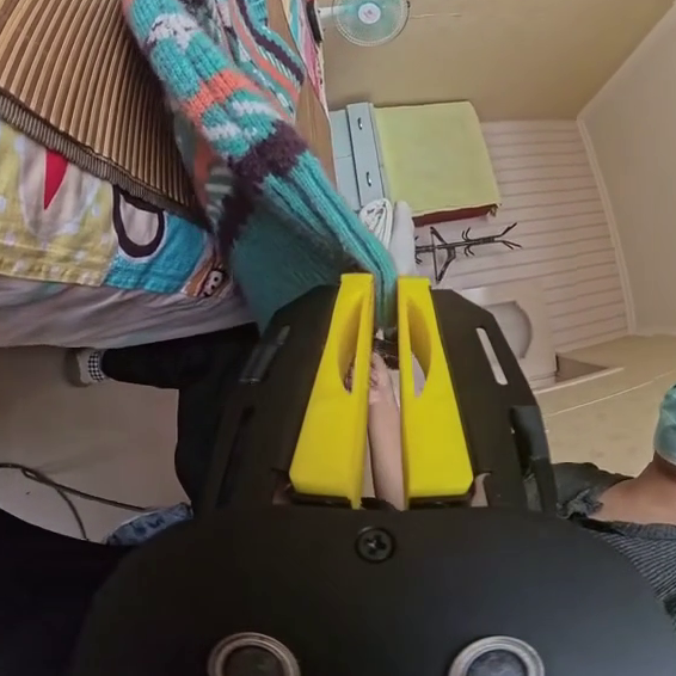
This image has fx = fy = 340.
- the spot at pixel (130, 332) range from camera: 1.9 feet
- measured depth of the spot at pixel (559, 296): 10.8 feet
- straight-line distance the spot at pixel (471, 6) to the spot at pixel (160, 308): 9.7 feet
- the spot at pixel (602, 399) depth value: 5.8 feet
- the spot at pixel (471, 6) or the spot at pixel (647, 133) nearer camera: The spot at pixel (471, 6)
